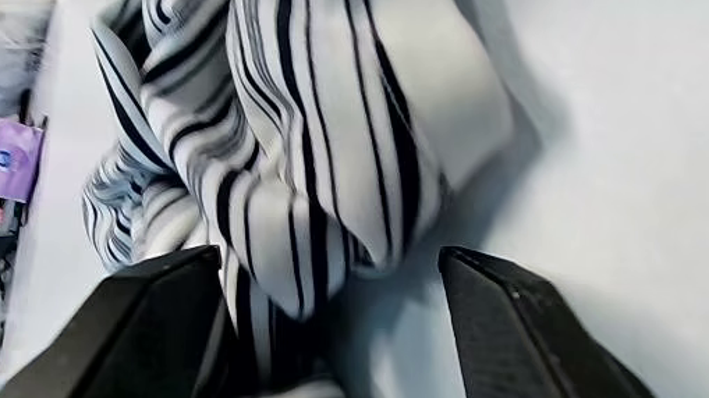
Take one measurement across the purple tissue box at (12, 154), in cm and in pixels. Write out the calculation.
Real span ≈ 11.3 cm
Edge pixels: (1, 198), (21, 125)
Span in pixels = sqrt((21 - 1)^2 + (198 - 125)^2) = 76 px
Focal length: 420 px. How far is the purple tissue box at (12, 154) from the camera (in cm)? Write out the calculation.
Distance from the camera = focal length * real span / span in pixels = 420 * 11.3 / 76 = 62.4 cm
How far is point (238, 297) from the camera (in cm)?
10.6
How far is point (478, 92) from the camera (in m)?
0.084
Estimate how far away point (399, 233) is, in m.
0.090
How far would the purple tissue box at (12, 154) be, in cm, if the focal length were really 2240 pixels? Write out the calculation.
Distance from the camera = focal length * real span / span in pixels = 2240 * 11.3 / 76 = 333.1 cm
